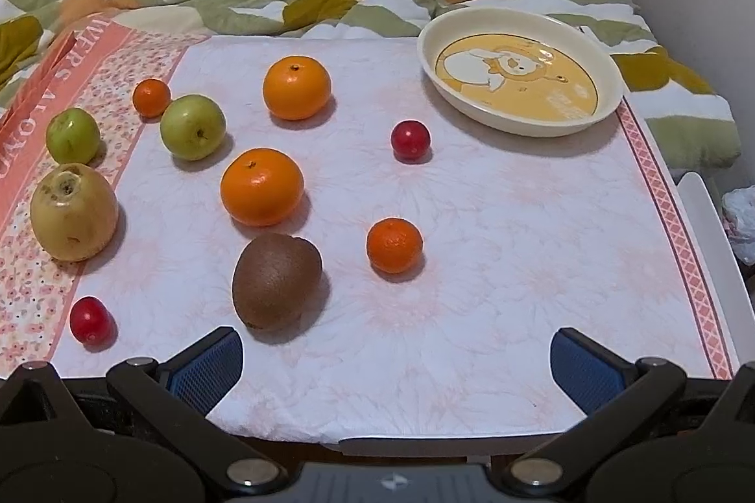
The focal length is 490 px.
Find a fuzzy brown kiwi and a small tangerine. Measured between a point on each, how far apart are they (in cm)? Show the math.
Fuzzy brown kiwi: at (276, 280), depth: about 27.2 cm
Small tangerine: at (394, 245), depth: about 30.4 cm
Gap across the image: about 7.1 cm
Depth gap = 30.4 - 27.2 = 3.2 cm
Distance = sqrt(gap across the image^2 + depth gap^2) = sqrt(7.1^2 + 3.2^2) = 7.8 cm
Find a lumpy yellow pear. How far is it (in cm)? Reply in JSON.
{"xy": [73, 211], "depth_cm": 28.2}
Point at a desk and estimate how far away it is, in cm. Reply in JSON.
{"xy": [516, 221], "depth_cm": 35.1}
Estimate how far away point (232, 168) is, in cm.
32.0
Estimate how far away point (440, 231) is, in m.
0.343
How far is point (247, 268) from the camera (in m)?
0.277
